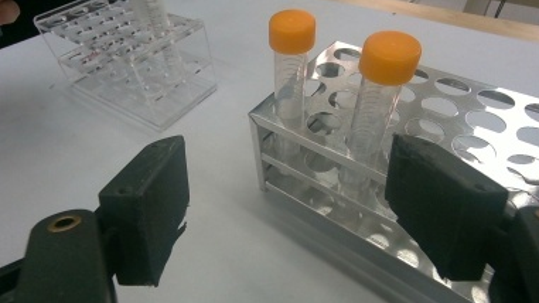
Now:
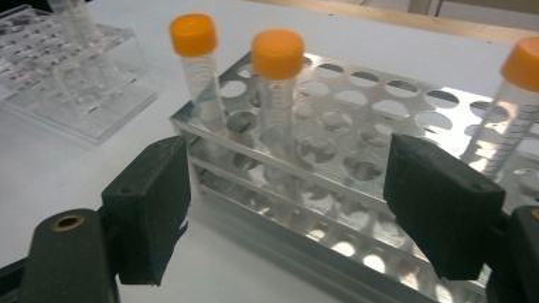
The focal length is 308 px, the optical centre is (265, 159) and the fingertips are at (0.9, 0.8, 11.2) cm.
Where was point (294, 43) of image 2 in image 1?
[412, 48]
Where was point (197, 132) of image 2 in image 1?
[274, 129]
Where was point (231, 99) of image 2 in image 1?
[311, 98]
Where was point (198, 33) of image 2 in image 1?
[299, 30]
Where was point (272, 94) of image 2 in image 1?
[365, 97]
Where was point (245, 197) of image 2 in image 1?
[308, 196]
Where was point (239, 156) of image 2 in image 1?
[318, 157]
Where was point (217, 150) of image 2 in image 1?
[289, 149]
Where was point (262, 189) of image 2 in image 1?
[331, 190]
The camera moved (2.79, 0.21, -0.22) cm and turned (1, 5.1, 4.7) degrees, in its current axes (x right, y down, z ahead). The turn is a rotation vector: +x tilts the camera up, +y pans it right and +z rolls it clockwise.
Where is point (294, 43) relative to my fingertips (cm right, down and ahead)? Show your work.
Match in image 1: (412, 48)
Lens distortion: small
With the camera's turn undone = (412, 48) rotated by (-1, -5.1, -4.7) degrees = (370, 48)
Disparity in x = 370 - 294 = 76 px
Pixels from centre = 370 - 265 = 105 px
Depth = (focal length * move right - pixels from centre * move ahead) / disparity = (308 * 2.79 - 105 * (-0.22)) / 76 = (859.32 - (-23.1)) / 76 = 882.42 / 76 = 11.6 cm
Right of the camera = (x - centre x) * depth / focal length = (294 - 265) * 11.6 / 308 = 1.1 cm
Down from the camera = (y - centre y) * depth / focal length = (43 - 159) * 11.6 / 308 = -4.4 cm
From the fingertips = (right, down, depth) - fingertips = (1.1, -4.4, 11.6) - (0.9, 0.8, 11.2) = (0.2, -5.2, 0.4) cm
Would the fingertips close on that exact spot? no
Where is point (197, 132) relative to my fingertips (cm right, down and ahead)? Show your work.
Match in image 1: (274, 129)
Lens distortion: small
With the camera's turn undone = (274, 129) rotated by (-1, -5.1, -4.7) degrees = (244, 135)
Disparity in x = 244 - 197 = 47 px
Pixels from centre = 244 - 265 = -21 px
Depth = (focal length * move right - pixels from centre * move ahead) / disparity = (308 * 2.79 - (-21) * (-0.22)) / 47 = (859.32 - 4.62) / 47 = 854.7 / 47 = 18.2 cm
Right of the camera = (x - centre x) * depth / focal length = (197 - 265) * 18.2 / 308 = -4.0 cm
Down from the camera = (y - centre y) * depth / focal length = (132 - 159) * 18.2 / 308 = -1.6 cm
From the fingertips = (right, down, depth) - fingertips = (-4.0, -1.6, 18.2) - (0.9, 0.8, 11.2) = (-4.9, -2.4, 7.0) cm
Would the fingertips close on that exact spot? no
